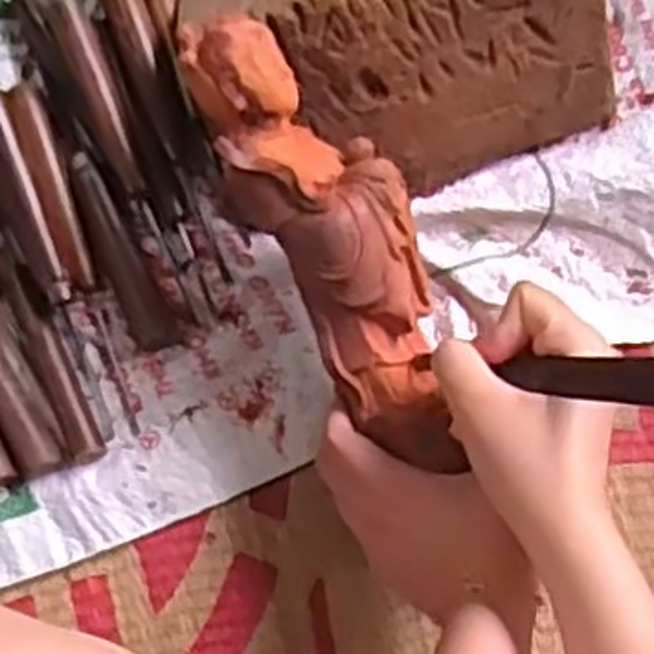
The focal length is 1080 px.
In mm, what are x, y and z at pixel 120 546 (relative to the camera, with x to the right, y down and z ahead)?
(-109, 118, 582)

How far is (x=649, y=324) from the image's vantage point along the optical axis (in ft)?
1.873

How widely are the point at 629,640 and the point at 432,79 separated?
30.4 centimetres

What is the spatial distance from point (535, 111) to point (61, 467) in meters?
0.310

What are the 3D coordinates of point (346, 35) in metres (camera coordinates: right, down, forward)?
(0.012, -0.137, 0.549)

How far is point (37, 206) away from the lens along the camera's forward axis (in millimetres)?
594

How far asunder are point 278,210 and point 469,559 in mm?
175

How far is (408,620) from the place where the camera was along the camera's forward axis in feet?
1.834

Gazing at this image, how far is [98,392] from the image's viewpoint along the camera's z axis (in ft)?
1.948

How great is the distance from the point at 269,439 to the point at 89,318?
4.50 inches

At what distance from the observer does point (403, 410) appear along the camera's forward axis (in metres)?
0.502

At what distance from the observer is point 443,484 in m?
0.481

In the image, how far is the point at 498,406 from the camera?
43.1 centimetres

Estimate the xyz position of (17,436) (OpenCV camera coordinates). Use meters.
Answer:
(-0.159, 0.059, 0.587)

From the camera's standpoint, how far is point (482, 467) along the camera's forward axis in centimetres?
43.8

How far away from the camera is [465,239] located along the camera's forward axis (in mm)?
587
